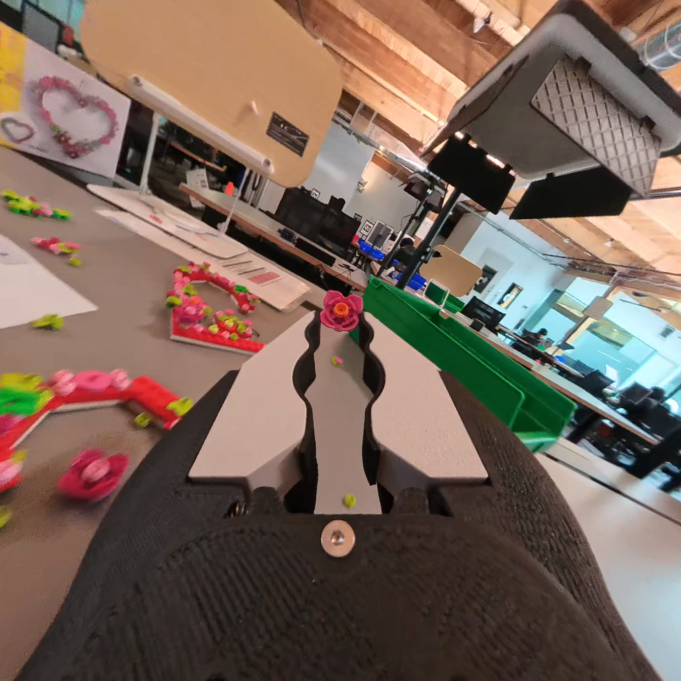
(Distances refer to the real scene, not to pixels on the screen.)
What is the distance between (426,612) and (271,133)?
61.4 centimetres

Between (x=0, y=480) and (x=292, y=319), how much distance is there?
329mm

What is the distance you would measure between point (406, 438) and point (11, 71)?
0.668 m

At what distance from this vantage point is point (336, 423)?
0.855 feet

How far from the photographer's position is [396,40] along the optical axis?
13.831 feet

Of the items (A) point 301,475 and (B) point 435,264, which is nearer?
(A) point 301,475

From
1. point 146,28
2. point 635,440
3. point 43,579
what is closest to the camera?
point 43,579

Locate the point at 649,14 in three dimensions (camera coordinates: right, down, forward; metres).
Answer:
(2.475, -2.606, 2.286)

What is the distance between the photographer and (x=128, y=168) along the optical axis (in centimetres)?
362.4

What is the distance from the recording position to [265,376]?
0.306ft

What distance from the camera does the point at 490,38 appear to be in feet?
10.828

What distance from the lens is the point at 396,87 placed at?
468.7 centimetres

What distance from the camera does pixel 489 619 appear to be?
0.041 m

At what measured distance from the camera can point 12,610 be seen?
92 millimetres

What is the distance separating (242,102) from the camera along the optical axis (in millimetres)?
465

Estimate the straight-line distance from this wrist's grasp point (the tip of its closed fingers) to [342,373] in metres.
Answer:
0.206

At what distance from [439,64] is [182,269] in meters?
4.875

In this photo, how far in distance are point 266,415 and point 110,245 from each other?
37.1 cm

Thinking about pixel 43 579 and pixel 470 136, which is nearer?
pixel 43 579

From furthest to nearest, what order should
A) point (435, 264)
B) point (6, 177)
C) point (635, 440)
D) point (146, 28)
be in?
point (635, 440)
point (435, 264)
point (146, 28)
point (6, 177)

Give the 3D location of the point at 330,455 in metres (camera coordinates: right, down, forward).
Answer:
(-0.008, 0.089, 0.223)

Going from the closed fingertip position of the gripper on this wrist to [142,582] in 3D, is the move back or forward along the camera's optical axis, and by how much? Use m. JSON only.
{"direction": "back", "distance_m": 0.108}

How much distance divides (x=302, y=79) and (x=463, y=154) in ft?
1.038

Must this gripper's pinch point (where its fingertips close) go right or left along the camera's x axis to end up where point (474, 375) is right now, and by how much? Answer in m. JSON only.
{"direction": "right", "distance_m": 0.143}

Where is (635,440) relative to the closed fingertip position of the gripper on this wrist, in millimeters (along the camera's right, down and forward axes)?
(3238, 1113, 2983)

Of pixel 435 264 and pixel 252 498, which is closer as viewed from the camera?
pixel 252 498

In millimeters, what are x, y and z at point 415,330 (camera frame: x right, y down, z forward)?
(99, -14, 375)
